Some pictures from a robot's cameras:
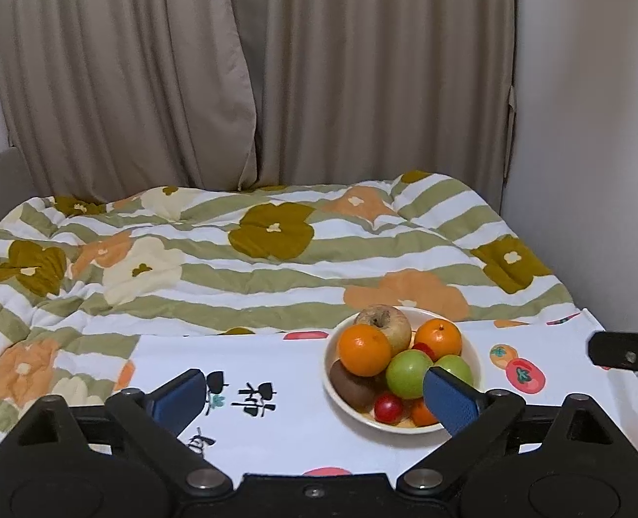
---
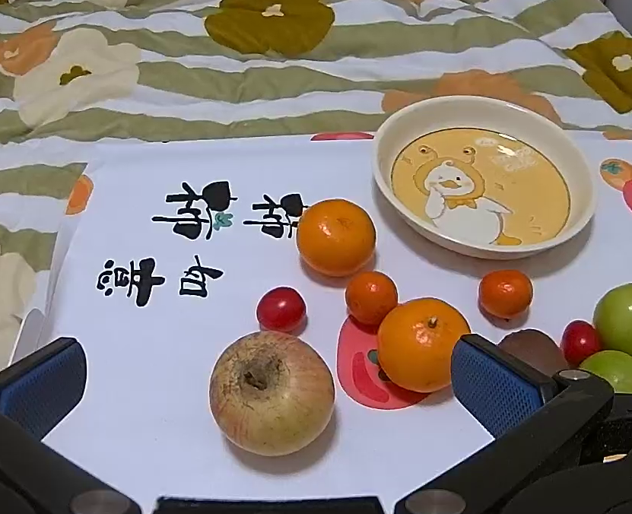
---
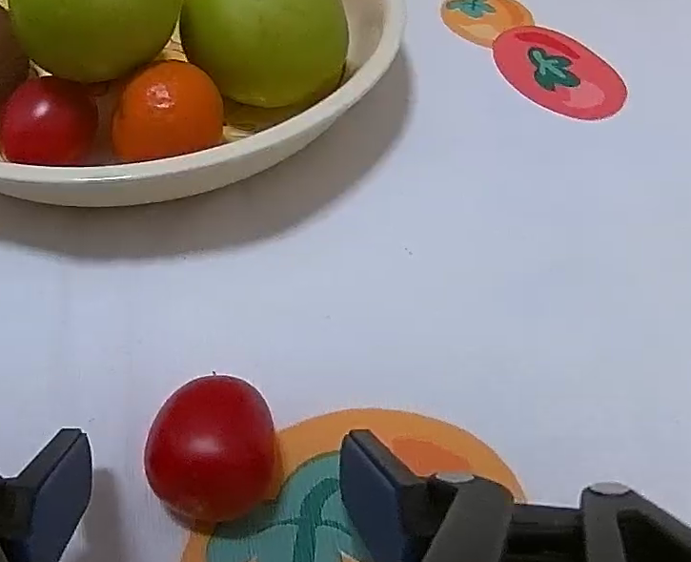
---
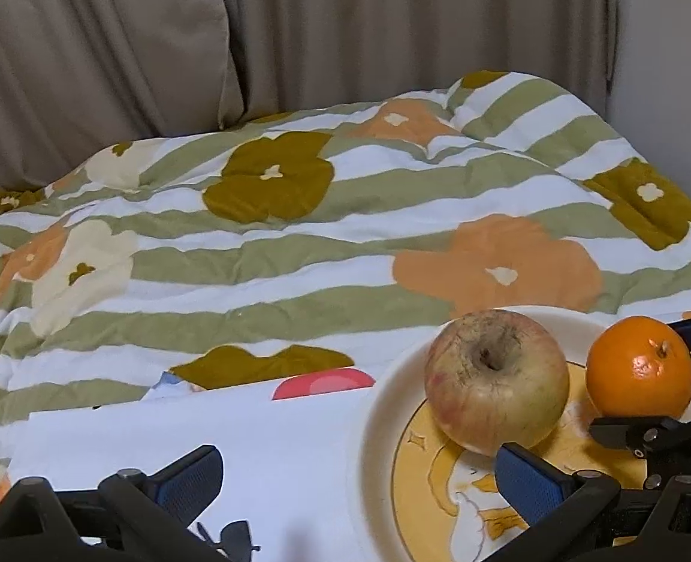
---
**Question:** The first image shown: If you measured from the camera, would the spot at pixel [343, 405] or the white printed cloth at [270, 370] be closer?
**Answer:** spot at pixel [343, 405]

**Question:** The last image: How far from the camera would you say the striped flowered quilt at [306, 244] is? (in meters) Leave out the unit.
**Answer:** 0.686

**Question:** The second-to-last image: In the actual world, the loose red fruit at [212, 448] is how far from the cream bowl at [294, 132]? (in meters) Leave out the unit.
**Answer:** 0.097

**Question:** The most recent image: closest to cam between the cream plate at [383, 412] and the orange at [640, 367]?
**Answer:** orange

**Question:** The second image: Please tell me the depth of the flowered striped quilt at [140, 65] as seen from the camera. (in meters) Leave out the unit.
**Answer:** 0.943

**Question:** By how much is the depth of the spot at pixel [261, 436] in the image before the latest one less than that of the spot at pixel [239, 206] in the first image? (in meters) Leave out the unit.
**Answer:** 1.063

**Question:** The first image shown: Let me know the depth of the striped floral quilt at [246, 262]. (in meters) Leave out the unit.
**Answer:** 0.992

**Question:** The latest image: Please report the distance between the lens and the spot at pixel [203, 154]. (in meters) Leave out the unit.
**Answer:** 0.939

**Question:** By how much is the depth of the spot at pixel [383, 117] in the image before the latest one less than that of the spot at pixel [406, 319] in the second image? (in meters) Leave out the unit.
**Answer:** 0.094

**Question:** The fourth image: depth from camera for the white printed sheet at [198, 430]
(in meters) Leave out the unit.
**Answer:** 0.262

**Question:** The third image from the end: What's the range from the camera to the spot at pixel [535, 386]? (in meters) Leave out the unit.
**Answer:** 0.108

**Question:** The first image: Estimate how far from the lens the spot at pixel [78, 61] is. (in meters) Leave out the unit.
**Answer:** 1.088

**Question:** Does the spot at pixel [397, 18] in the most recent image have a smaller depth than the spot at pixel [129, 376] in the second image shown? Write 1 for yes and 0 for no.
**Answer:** 0

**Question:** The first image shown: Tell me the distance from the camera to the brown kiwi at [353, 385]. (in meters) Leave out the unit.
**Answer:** 0.381

